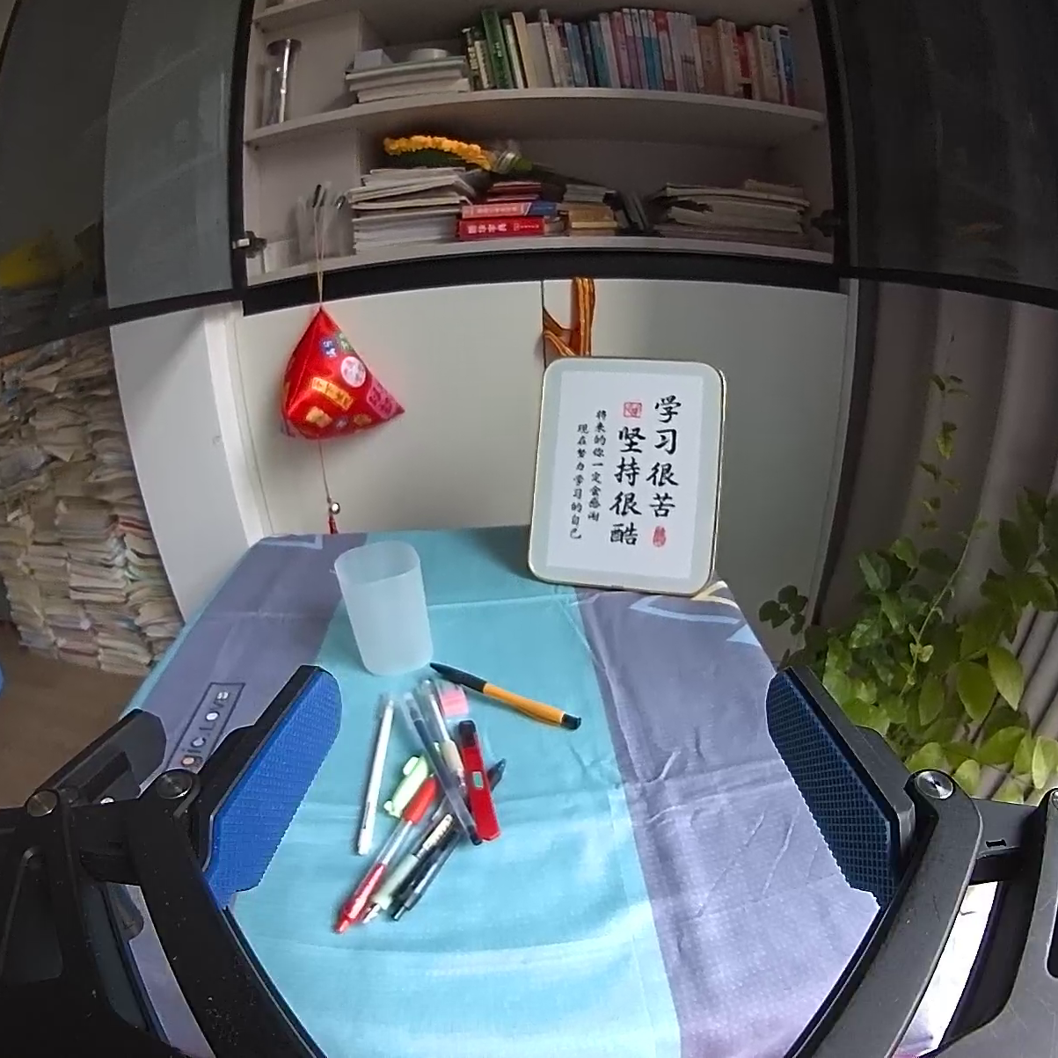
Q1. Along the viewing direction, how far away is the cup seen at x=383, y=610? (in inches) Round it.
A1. It's roughly 16 in from the lens.

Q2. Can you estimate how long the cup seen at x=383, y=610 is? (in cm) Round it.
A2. That's around 12 cm.

